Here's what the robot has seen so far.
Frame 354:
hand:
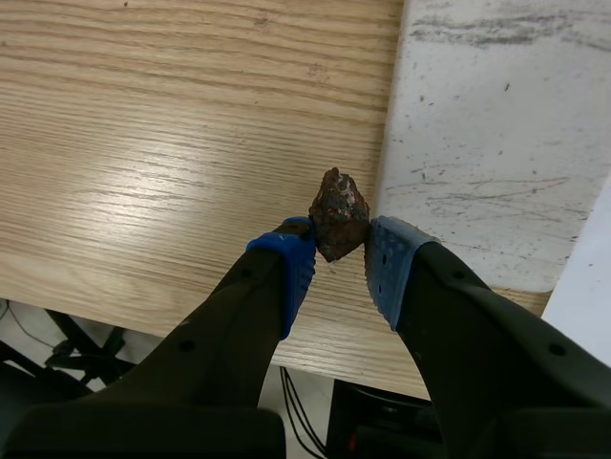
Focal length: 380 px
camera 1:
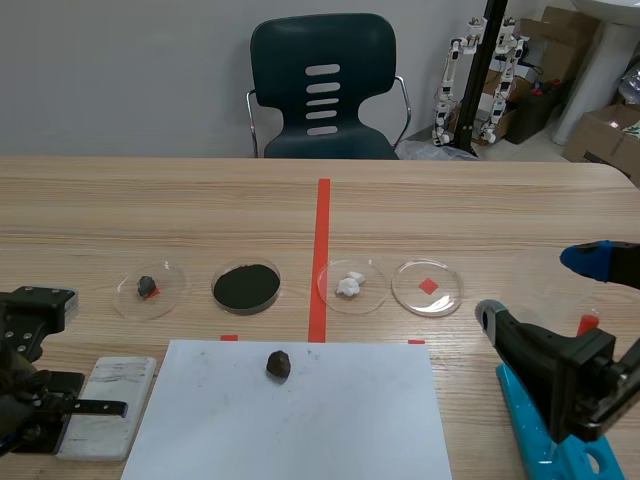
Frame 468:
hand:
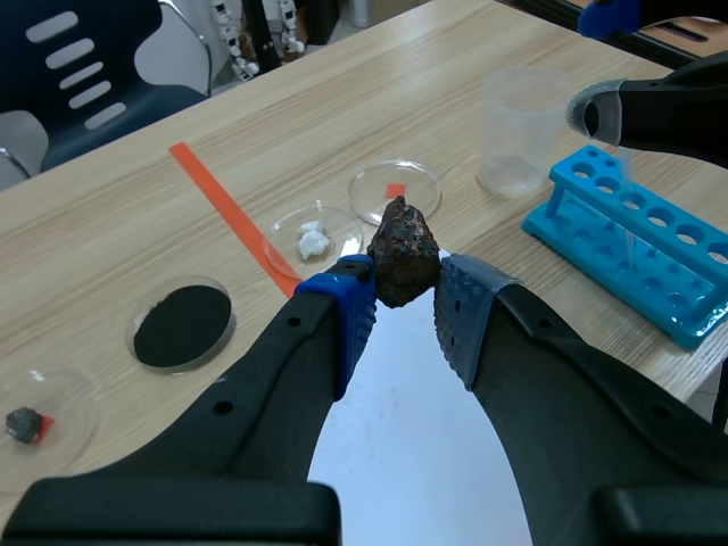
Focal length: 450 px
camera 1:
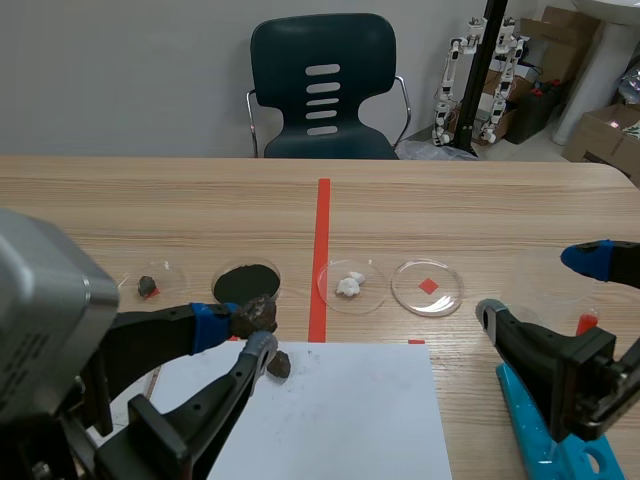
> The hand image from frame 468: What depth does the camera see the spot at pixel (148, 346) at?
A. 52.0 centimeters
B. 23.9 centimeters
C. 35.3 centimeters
C
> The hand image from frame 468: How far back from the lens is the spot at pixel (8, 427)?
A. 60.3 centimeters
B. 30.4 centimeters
B
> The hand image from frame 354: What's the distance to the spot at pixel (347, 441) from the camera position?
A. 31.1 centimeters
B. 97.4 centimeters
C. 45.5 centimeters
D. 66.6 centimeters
C
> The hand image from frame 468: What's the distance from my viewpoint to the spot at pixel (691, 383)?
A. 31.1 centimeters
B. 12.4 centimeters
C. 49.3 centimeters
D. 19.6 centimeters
A
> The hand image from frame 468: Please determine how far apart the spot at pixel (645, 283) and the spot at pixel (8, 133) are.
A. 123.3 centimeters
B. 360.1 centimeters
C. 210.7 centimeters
A
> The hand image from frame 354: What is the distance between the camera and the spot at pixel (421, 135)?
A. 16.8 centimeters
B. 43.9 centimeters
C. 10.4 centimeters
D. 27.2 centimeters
C
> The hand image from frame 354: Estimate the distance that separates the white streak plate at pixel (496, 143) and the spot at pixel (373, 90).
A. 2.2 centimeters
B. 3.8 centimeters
B
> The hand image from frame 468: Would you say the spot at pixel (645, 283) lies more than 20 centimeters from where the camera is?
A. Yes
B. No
A
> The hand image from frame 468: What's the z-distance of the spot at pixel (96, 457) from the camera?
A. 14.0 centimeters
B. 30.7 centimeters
B
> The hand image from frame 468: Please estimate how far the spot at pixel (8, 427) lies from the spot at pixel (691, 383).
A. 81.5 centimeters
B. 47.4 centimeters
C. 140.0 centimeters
B
